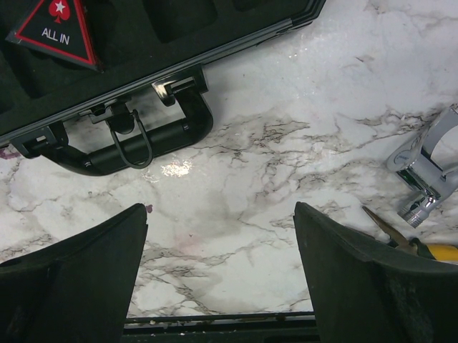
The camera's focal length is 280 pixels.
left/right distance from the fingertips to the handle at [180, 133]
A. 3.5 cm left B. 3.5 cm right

A

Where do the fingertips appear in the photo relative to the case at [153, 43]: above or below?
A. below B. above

A

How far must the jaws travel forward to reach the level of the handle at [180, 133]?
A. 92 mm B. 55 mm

A

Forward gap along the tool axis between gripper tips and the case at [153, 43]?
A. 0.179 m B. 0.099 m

B

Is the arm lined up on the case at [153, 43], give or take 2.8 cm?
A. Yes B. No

B

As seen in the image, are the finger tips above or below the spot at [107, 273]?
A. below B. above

B

